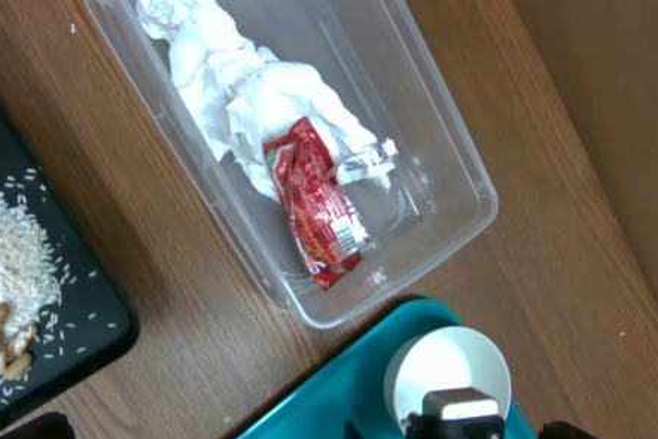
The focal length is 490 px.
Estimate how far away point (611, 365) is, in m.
0.543
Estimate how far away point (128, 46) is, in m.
0.394
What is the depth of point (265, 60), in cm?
39.0
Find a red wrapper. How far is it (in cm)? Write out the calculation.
Location: (329, 232)
Opposite edges: (284, 136), (346, 271)
Size in pixels = sqrt((346 - 284)^2 + (271 - 136)^2) = 149 px
Physical size ≈ 12.5 cm
Depth = focal length * physical size / size in pixels = 490 * 12.5 / 149 = 41.1 cm
